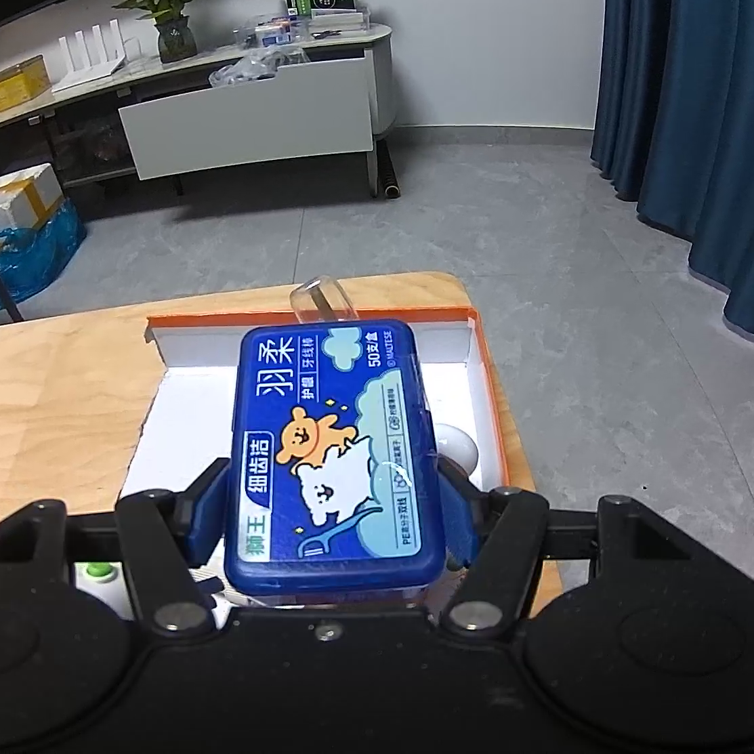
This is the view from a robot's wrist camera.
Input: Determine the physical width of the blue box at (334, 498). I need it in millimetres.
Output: Maybe 52 millimetres.
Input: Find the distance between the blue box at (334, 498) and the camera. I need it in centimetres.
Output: 11.9 centimetres.
